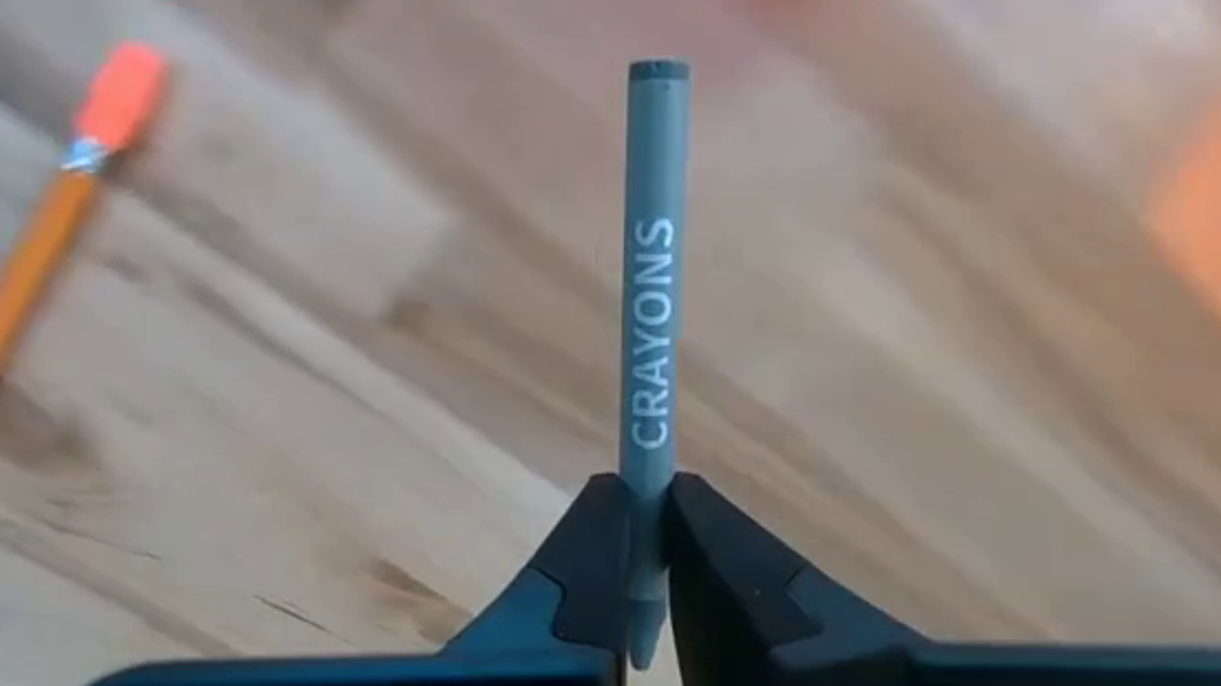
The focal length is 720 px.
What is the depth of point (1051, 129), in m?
0.208
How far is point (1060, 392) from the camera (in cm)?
22.4
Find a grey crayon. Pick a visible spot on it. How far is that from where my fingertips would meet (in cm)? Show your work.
Where the fingertips would meet: pixel (654, 509), depth ≈ 10.9 cm
Grey crayon: pixel (651, 317), depth ≈ 9.1 cm
Forward = object depth − fingertip depth = 9.1 − 10.9 = -1.8 cm
Right of the fingertips ≈ -0.2 cm
Down from the fingertips ≈ -2.7 cm
Distance = √(forward² + right² + down²) = √((-1.8)² + (-0.2)² + (-2.7)²) = 3.3 cm
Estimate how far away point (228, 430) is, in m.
0.183
